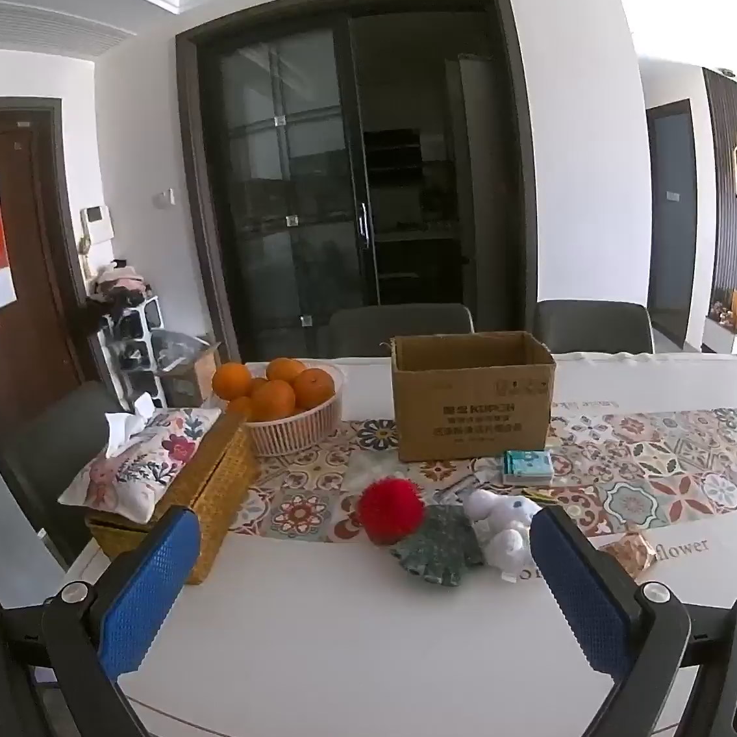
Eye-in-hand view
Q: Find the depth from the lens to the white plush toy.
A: Approximately 40.0 cm.
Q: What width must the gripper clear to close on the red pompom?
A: Approximately 7.3 cm.
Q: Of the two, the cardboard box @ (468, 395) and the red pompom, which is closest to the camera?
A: That's the red pompom.
